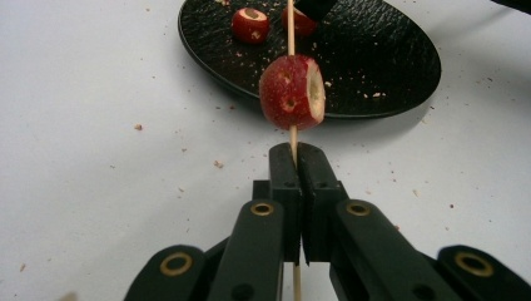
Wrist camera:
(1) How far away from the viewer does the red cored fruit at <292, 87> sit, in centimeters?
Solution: 8.3
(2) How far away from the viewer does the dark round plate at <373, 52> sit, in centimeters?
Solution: 22.9
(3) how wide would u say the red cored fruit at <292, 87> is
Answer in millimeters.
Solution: 22
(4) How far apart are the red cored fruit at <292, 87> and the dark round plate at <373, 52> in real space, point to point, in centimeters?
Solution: 18.0
